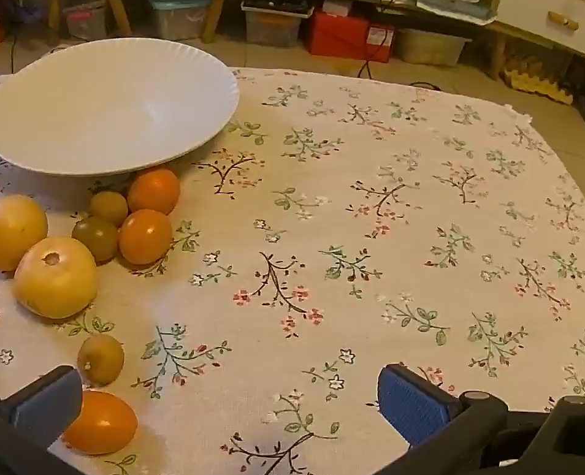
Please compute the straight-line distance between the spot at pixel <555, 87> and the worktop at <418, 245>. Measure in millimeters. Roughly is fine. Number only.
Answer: 1400
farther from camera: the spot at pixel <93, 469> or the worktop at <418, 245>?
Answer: worktop at <418, 245>
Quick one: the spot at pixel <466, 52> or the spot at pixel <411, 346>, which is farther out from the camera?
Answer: spot at pixel <466, 52>
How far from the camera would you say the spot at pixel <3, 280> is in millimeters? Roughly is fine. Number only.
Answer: 256
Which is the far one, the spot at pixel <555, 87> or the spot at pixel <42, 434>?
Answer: spot at pixel <555, 87>
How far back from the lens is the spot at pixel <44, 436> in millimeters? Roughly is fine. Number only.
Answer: 90
